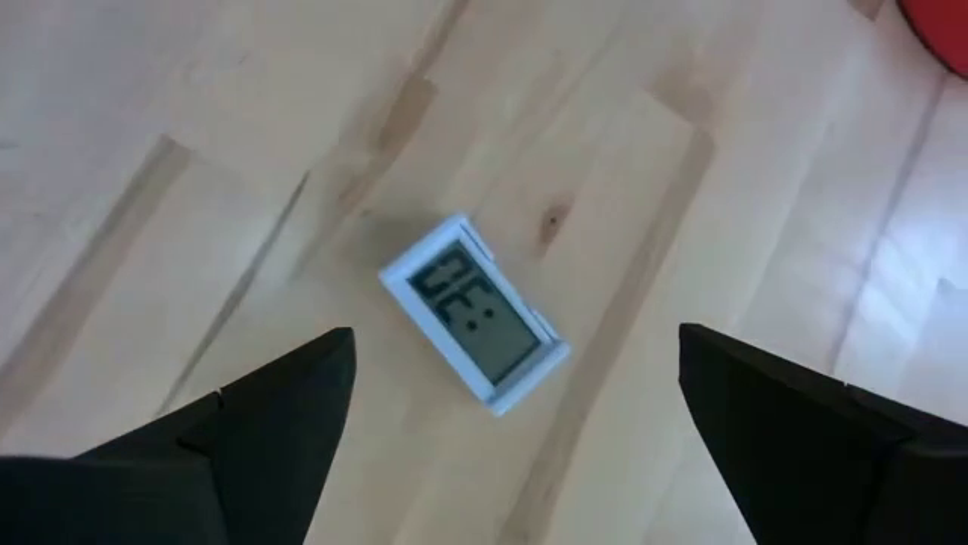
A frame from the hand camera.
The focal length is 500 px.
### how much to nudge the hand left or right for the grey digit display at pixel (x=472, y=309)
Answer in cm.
left by 1.3 cm

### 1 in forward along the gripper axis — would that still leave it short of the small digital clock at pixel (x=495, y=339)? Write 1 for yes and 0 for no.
1

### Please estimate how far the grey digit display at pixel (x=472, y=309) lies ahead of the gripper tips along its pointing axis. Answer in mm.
about 54 mm

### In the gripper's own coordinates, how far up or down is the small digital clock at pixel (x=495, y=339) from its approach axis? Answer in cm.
down by 2.5 cm

